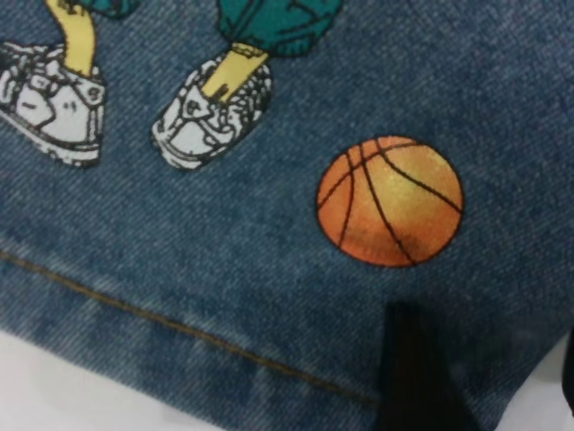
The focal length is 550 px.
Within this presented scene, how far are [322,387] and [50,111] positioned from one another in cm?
8.1

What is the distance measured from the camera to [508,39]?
9.9cm

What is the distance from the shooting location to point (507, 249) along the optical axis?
4.36 inches

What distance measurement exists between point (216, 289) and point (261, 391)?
2.5 cm

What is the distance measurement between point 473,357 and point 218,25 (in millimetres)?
86

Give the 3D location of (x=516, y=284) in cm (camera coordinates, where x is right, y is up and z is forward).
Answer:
(4.6, -1.3, 11.3)

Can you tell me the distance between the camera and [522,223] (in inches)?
4.28

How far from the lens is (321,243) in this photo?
115 mm

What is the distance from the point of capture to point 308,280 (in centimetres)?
11.7

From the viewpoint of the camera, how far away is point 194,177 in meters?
0.112

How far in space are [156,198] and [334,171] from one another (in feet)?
0.122

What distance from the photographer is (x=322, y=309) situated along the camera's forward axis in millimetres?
119

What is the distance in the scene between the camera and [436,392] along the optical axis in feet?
0.289

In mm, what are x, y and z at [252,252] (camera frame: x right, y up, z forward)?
(-8, -7, 116)

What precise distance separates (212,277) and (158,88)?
4.1 centimetres

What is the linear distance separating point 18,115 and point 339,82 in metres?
0.063

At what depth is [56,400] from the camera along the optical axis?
0.434 ft

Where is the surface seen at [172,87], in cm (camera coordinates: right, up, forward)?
(-2.3, 2.6, 10.7)
